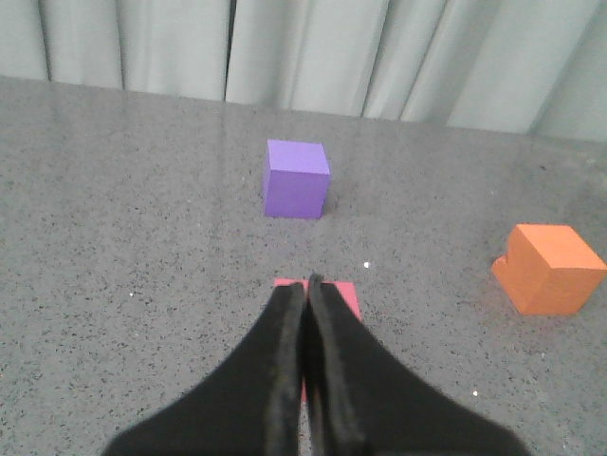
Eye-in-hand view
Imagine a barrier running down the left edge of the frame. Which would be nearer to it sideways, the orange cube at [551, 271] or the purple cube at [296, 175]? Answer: The purple cube
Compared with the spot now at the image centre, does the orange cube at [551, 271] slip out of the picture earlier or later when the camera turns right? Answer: Later
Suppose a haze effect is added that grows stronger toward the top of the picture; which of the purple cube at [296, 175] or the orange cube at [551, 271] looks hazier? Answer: The purple cube
